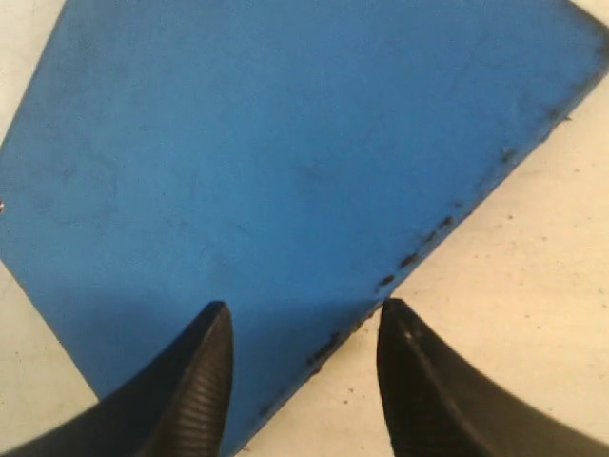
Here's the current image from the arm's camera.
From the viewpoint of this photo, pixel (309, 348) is 12.8 centimeters away.
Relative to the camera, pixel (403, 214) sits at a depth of 11.3 centimeters.
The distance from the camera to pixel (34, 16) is 21.7 centimeters.
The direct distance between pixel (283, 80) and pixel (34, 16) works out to 15.6 centimeters.
